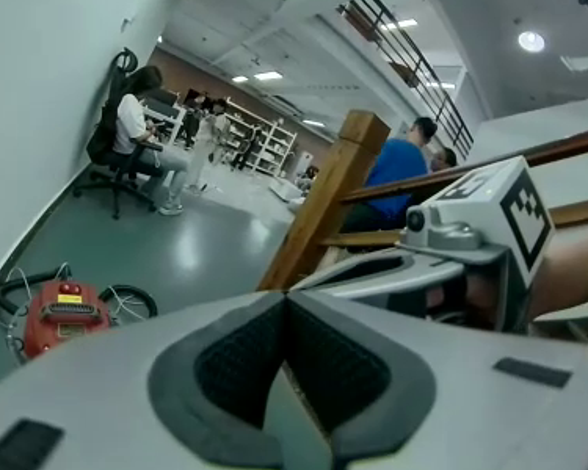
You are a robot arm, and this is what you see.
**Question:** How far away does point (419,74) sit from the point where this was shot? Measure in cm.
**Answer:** That's 355.7cm.

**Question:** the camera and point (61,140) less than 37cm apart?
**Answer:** No.

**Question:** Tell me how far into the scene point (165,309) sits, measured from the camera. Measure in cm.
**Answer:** Maybe 117.0cm.

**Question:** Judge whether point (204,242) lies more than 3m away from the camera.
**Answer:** No.

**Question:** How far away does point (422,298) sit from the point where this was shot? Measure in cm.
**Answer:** About 11.9cm from the camera.

